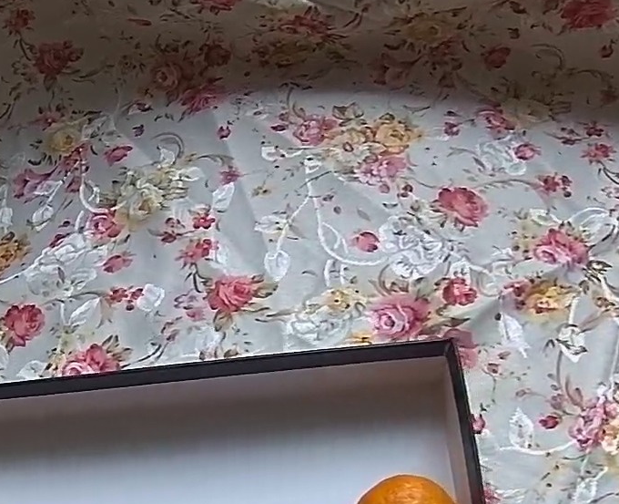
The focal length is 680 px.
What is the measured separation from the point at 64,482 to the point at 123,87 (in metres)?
0.244

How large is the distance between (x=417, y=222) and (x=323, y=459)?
12.7cm

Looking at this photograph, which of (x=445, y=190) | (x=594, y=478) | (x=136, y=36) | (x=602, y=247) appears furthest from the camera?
(x=136, y=36)

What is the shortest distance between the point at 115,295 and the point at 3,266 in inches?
3.11

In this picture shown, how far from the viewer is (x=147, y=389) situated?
0.264 m

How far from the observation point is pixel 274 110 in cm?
38.8

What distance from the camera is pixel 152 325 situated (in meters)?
0.313

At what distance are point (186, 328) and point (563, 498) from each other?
18.4cm

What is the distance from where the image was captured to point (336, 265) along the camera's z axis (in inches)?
12.63

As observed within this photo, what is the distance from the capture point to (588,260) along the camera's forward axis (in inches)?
12.31

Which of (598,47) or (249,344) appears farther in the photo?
(598,47)

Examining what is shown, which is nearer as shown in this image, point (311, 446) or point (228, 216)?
point (311, 446)

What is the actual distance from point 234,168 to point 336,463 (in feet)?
0.567

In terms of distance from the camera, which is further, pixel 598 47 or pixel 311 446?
pixel 598 47

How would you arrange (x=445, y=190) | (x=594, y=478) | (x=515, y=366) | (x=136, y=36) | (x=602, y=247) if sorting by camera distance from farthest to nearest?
(x=136, y=36) → (x=445, y=190) → (x=602, y=247) → (x=515, y=366) → (x=594, y=478)

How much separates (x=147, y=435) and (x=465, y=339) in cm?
14.5

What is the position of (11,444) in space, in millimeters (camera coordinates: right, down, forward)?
(-138, 83, 281)

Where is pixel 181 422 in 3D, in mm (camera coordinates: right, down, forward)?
(-55, 71, 280)

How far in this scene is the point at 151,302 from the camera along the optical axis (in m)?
0.321

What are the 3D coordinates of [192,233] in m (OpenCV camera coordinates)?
(-0.059, -0.010, 0.341)

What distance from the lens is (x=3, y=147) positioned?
39.7cm

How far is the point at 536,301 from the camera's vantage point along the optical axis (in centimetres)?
30.3

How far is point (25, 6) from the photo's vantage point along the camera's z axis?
0.380 m
